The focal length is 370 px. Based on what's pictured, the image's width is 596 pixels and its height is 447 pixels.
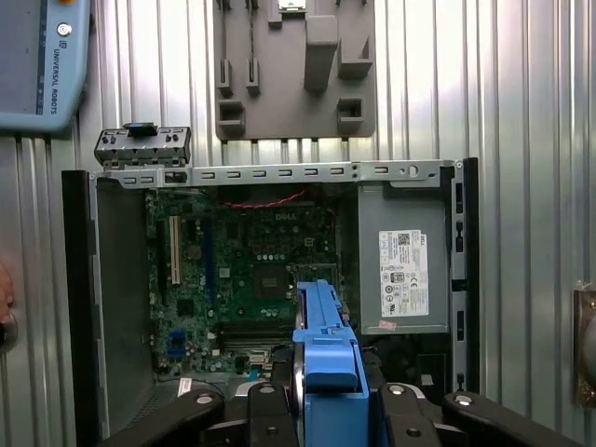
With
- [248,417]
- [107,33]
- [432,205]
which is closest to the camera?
[248,417]

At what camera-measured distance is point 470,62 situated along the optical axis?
1.572 ft

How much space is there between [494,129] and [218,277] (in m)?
0.410

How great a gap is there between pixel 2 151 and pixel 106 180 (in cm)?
27.6

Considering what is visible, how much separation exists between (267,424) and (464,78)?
0.512m

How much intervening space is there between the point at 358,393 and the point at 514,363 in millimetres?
477

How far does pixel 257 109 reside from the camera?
18.81 inches

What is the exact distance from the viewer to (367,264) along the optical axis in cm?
33.0

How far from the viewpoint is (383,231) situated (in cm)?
32.9

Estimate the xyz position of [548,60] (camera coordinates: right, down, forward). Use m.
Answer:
(0.329, -0.219, 0.478)

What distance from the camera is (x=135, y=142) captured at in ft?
1.166

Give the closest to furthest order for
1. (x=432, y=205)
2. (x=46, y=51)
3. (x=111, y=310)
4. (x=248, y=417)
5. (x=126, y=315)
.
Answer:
1. (x=248, y=417)
2. (x=432, y=205)
3. (x=111, y=310)
4. (x=126, y=315)
5. (x=46, y=51)

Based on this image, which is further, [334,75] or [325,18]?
[334,75]

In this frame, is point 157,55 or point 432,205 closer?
point 432,205

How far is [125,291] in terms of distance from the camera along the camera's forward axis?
15.37 inches

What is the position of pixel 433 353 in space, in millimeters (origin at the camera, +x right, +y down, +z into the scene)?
(123, 114, 333)

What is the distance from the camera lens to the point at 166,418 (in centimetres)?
9.6

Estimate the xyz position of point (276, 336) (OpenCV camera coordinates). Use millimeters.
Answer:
(-28, 139, 471)

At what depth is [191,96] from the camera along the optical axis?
1.592ft

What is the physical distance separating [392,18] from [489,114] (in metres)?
0.179

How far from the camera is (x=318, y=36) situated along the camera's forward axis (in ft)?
1.105

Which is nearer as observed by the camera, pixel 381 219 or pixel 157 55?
pixel 381 219

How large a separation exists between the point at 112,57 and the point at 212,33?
138 millimetres
